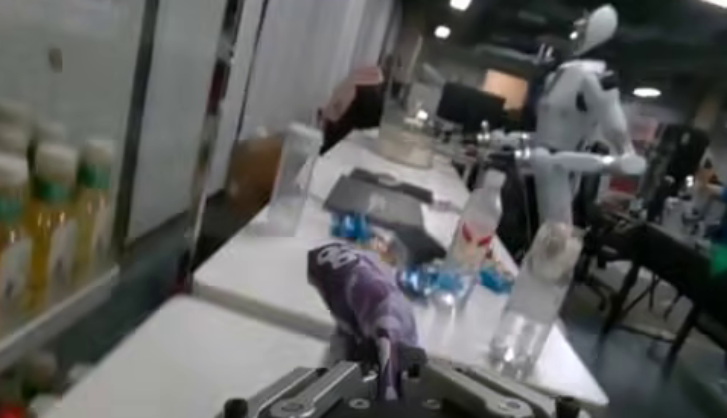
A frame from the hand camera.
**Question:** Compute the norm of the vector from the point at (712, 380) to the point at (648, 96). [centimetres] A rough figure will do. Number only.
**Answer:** 471

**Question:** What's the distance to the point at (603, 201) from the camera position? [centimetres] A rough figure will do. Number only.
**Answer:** 502

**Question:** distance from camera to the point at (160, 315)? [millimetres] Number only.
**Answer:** 550

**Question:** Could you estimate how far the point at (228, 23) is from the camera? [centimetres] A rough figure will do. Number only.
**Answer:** 67

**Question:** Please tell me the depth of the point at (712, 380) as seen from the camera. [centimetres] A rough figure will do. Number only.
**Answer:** 296

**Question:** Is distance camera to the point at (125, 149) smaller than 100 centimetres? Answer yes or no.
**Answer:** No

